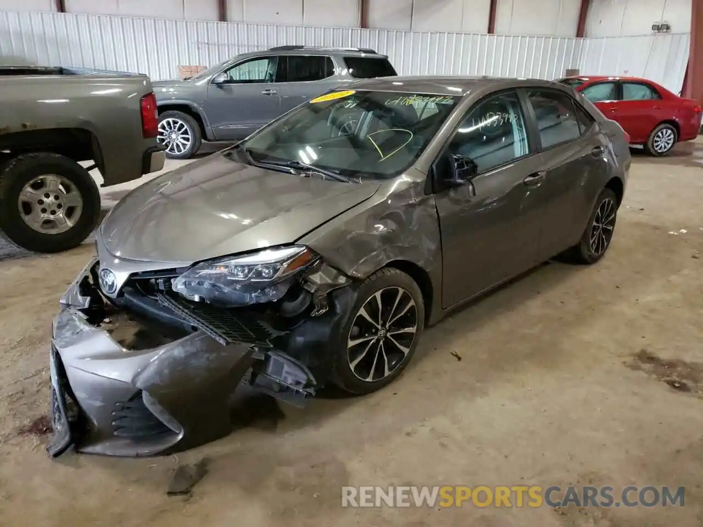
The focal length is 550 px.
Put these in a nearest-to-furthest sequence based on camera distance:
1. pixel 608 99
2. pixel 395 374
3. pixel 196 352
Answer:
pixel 196 352 < pixel 395 374 < pixel 608 99

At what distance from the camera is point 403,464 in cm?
234

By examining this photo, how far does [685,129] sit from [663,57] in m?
5.09

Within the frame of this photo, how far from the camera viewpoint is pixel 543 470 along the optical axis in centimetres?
233

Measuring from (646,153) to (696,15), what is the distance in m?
3.74

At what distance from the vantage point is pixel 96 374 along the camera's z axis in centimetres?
220

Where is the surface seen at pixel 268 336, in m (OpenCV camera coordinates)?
(-0.34, 0.30, 2.30)

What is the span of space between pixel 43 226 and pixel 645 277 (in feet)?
15.9

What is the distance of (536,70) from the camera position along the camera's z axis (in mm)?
15125

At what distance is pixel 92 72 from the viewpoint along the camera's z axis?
5.24m

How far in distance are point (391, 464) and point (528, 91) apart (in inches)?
97.2

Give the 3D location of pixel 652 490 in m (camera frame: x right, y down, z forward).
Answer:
(1.22, 0.92, 2.25)

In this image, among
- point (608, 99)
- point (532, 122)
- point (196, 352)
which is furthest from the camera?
point (608, 99)

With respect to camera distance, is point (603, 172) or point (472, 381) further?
point (603, 172)

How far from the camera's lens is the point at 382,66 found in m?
8.79

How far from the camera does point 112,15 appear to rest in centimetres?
1107

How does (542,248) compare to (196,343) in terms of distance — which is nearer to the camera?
(196,343)

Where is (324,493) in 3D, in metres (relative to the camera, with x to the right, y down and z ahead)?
(-0.11, 0.91, 2.19)

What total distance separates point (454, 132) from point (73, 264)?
318cm

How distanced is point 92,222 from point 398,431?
344 centimetres

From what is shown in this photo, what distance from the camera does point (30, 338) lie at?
327 centimetres

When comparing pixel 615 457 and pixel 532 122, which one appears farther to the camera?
pixel 532 122

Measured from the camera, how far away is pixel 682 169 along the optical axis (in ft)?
28.9
